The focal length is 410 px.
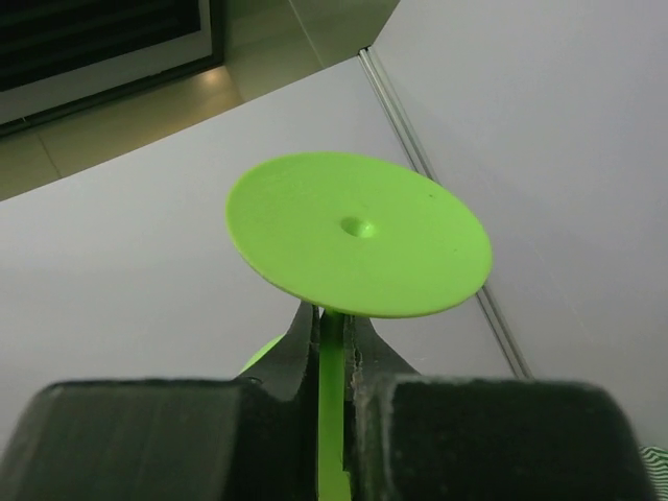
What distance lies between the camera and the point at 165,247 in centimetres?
76.6

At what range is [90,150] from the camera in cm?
199.1

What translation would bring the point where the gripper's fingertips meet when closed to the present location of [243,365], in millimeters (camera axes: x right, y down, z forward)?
(-179, 193, 632)

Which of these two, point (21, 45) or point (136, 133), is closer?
point (21, 45)

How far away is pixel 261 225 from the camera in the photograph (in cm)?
10.6

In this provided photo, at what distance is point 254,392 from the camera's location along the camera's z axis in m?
0.034

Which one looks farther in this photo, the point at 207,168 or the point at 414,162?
the point at 414,162

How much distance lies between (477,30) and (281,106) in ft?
1.318

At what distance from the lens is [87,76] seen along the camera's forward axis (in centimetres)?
191.7

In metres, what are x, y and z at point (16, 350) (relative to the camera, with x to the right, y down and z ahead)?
(-0.553, 0.163, 0.694)

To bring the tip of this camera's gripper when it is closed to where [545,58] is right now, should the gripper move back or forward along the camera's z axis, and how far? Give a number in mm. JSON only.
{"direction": "forward", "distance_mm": 392}

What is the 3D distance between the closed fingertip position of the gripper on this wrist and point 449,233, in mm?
55

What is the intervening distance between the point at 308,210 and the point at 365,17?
5.153 ft

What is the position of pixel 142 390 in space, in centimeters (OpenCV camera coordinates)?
(-1.6, 1.1, 3.4)

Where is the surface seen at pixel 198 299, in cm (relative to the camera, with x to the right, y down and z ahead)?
(-26.3, 8.3, 77.2)

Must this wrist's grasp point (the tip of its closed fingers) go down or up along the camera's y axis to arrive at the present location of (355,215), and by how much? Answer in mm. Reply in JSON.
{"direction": "up", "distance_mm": 30}

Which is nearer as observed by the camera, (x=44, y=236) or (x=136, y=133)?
(x=44, y=236)

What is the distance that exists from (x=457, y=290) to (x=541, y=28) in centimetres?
58.2

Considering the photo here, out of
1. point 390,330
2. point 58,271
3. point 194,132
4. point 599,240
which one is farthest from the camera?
point 390,330

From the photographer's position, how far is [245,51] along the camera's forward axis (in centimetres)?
201.8

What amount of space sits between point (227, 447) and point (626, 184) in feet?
2.055

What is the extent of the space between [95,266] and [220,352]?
27.5 centimetres

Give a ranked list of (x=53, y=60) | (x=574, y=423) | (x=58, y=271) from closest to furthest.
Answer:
(x=574, y=423)
(x=58, y=271)
(x=53, y=60)

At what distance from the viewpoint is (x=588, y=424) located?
32 mm

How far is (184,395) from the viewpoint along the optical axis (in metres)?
0.034

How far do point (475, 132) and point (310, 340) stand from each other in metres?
0.710

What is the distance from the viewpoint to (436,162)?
86.2 centimetres
